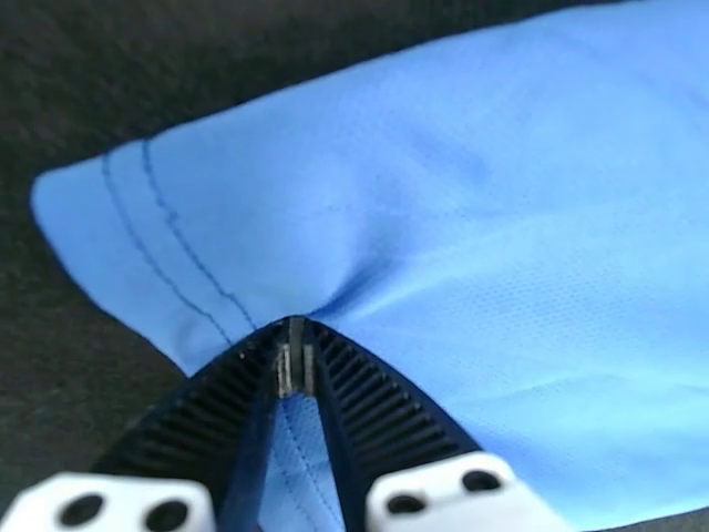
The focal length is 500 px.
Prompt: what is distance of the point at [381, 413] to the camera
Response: Approx. 3.7 inches.

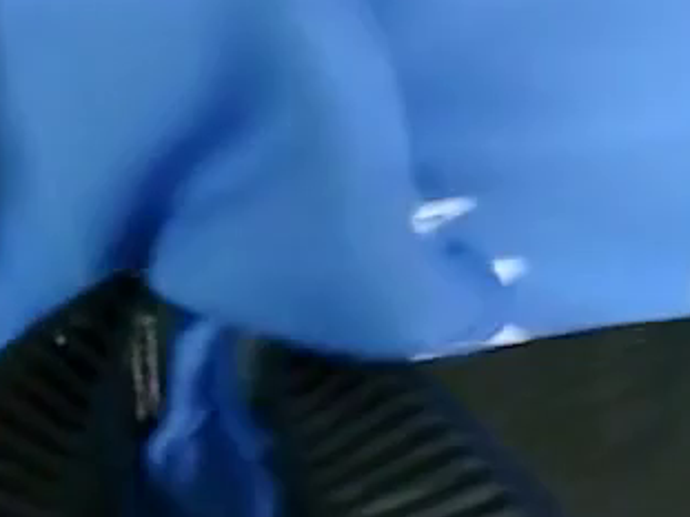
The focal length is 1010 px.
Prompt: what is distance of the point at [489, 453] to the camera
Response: Approx. 3.9 inches.

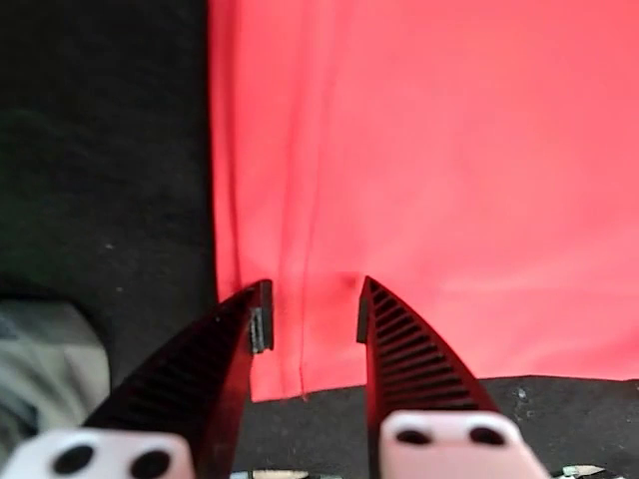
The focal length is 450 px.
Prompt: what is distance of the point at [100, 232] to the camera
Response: Approx. 4.9 inches.

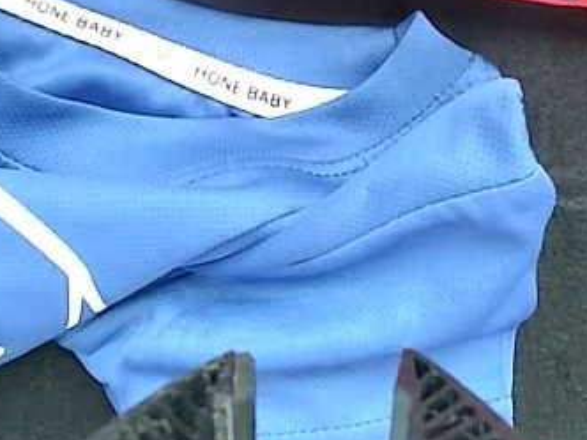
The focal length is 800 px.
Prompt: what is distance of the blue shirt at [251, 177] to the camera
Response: Approx. 7.6 inches.

